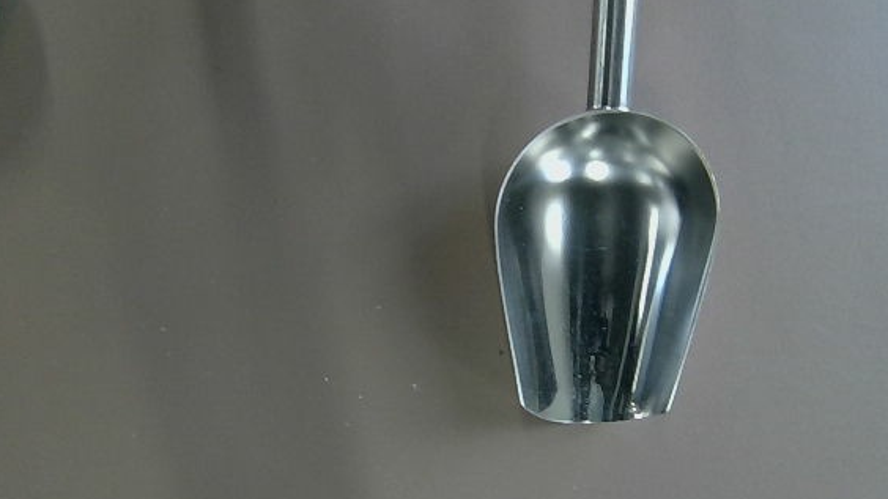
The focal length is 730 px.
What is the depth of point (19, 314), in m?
0.355
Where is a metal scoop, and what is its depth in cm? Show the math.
Location: (606, 205)
Opposite edges: (509, 170), (707, 170)
Size in the image = 707 − 509 = 198 px
Real size ≈ 8.4 cm
Depth = focal length × real size ÷ size in the image = 730 × 8.4 ÷ 198 = 31.0 cm
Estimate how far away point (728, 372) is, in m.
0.357
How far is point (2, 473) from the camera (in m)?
0.358
